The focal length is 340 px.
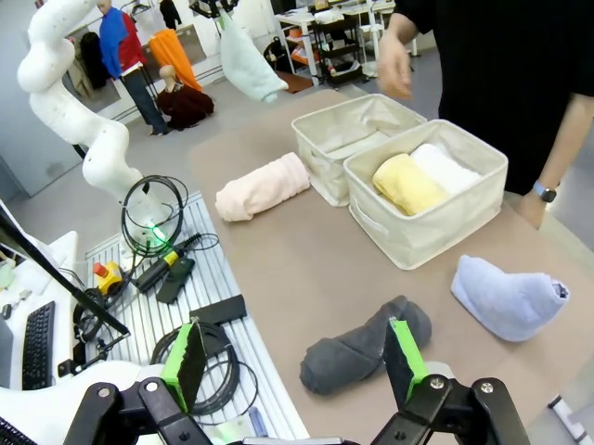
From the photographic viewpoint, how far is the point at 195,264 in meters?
0.949

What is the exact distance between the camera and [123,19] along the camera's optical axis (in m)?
2.663

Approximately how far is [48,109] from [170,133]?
9.556 ft

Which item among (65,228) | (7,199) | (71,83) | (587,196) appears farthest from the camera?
(7,199)

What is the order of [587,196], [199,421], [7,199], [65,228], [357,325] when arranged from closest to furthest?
[357,325] < [199,421] < [587,196] < [65,228] < [7,199]

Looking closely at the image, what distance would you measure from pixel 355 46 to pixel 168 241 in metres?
2.797

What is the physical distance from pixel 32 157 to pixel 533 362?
4.865 metres

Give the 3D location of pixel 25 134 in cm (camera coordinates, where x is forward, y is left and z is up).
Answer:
(306.6, 338.4, 117.7)

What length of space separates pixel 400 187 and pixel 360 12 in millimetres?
2980

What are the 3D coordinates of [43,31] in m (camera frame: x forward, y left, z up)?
(0.504, 0.583, 0.454)

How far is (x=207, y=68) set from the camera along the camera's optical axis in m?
4.032

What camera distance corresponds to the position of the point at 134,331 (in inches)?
32.41

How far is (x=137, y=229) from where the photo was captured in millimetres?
978

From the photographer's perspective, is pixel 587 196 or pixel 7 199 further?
pixel 7 199

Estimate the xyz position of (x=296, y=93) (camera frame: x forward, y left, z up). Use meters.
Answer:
(3.299, 0.015, 1.416)

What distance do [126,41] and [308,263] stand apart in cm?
339.3

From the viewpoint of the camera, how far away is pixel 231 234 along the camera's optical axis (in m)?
0.786

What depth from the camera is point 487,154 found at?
60.3cm

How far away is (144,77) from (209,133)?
1035mm

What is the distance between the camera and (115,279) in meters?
0.919

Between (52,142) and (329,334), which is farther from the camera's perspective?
(52,142)

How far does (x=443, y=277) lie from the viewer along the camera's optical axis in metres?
0.583
